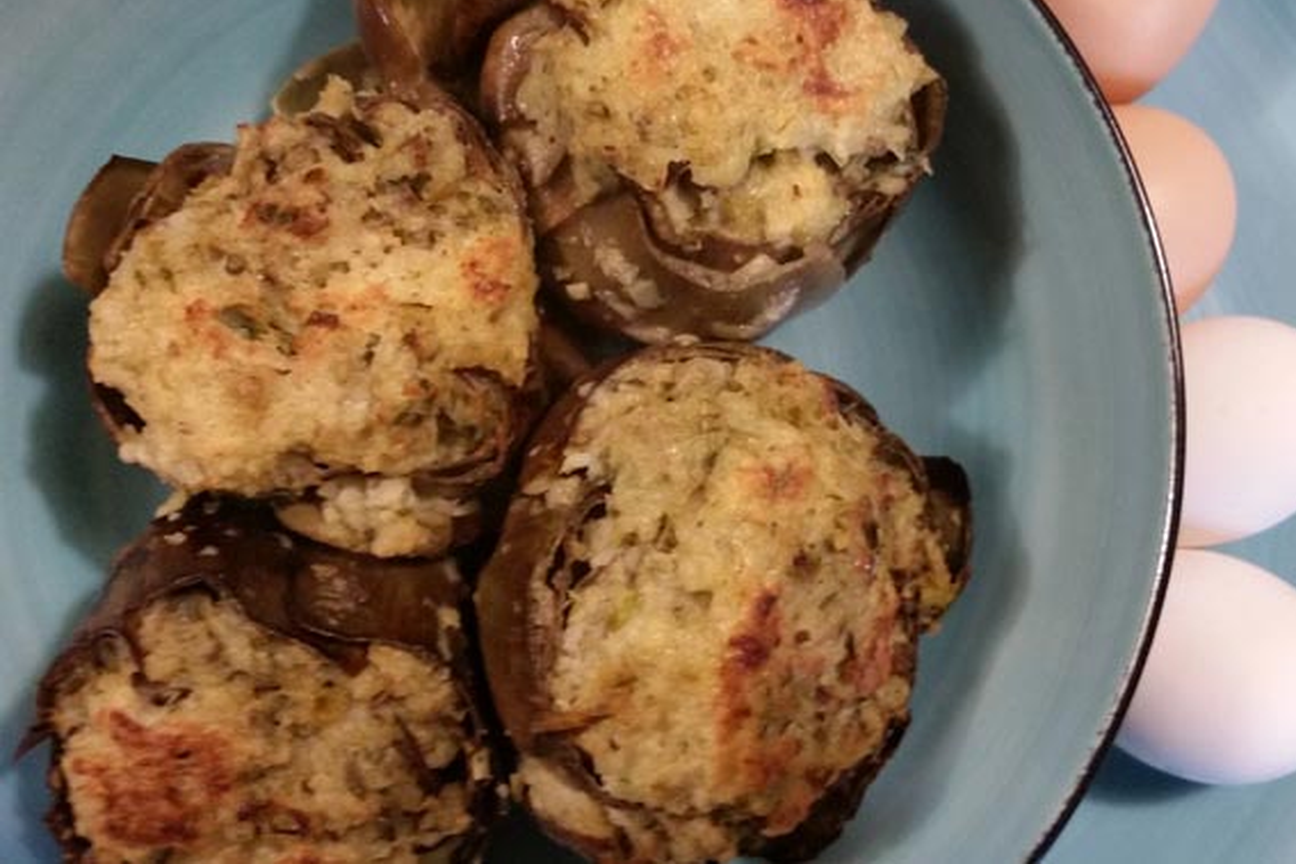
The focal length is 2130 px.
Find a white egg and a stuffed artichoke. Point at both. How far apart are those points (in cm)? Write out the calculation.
White egg: pixel (1235, 678), depth ~ 43.2 cm
Stuffed artichoke: pixel (318, 318), depth ~ 37.5 cm
Offset in the image plane ~ 18.8 cm
Depth offset = 43.2 - 37.5 = 5.7 cm
Distance = sqrt(offset in the image plane**2 + depth offset**2) = sqrt(18.8**2 + 5.7**2) = 19.6 cm
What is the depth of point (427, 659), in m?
0.39
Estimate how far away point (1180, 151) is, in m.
0.44
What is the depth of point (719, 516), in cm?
37.8
